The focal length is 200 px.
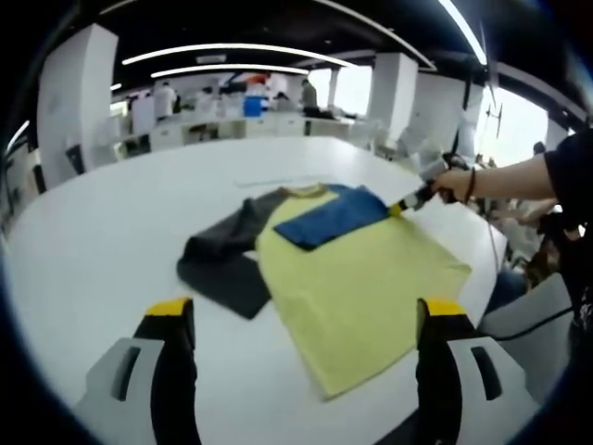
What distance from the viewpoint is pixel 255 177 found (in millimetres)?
556

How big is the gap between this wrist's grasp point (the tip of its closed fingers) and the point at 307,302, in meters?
0.129

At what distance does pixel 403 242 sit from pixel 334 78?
21.008 feet

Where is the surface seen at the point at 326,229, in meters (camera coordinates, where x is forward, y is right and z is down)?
(0.368, 0.043, 0.021)

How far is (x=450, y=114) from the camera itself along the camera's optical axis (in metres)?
3.064

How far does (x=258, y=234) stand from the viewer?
0.336 meters

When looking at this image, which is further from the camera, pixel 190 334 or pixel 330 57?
pixel 330 57

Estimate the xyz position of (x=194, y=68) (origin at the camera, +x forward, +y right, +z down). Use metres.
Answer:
(4.003, -3.362, -4.600)

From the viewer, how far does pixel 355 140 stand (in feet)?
8.372

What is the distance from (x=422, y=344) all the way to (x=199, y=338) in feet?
0.732

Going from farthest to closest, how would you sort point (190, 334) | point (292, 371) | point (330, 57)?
point (330, 57), point (292, 371), point (190, 334)

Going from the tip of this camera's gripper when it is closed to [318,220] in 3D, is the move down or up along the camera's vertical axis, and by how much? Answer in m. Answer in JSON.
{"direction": "up", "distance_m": 0.047}

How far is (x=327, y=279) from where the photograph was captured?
27.5 centimetres

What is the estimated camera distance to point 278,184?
52.9cm

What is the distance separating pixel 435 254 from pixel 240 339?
0.381 metres

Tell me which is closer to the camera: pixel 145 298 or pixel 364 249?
pixel 145 298

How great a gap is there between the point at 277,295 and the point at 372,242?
0.208 meters

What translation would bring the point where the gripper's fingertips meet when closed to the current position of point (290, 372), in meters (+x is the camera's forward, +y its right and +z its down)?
(0.037, -0.011, 0.112)

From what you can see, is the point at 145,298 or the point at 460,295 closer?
the point at 145,298

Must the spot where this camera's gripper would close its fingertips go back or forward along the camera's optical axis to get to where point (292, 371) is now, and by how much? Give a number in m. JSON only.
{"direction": "forward", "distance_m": 0.038}

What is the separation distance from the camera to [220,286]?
0.793ft

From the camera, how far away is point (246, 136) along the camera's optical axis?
219.0 centimetres

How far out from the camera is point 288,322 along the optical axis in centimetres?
21.4

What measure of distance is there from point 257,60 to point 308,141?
6124mm

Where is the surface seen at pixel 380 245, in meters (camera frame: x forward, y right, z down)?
(0.351, 0.145, 0.051)

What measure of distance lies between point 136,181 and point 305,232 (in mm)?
617

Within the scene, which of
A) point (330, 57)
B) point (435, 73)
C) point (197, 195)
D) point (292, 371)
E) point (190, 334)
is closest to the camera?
point (190, 334)
